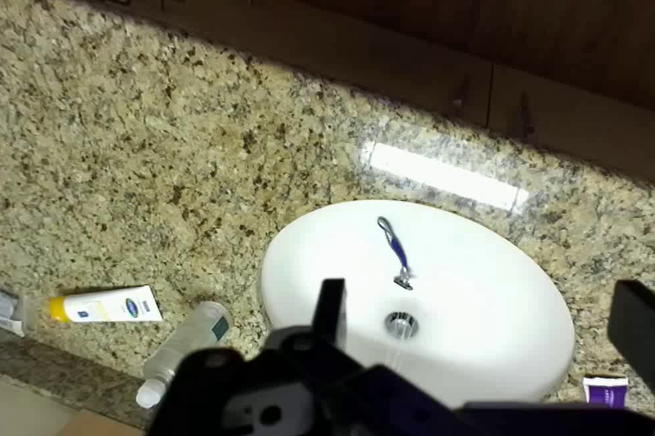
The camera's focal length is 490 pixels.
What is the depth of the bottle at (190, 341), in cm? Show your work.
Real span ≈ 15.9 cm
Endpoints: (136, 400), (223, 306)
Span in pixels = √((223 − 136)² + (400 − 306)²) = 128 px
Distance = focal length × real span / span in pixels = 490 × 15.9 / 128 = 60.9 cm
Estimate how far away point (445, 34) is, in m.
1.285
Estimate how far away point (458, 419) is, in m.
0.085
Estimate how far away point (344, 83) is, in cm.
51.5
